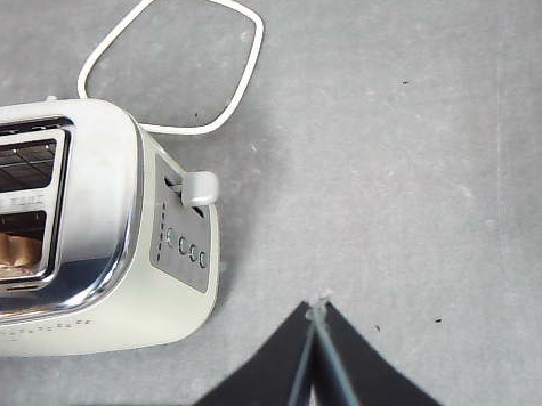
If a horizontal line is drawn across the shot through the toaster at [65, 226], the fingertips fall below it.
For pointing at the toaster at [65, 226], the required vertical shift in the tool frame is down.
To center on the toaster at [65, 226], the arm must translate left.
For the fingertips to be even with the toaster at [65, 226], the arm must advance 7 in.
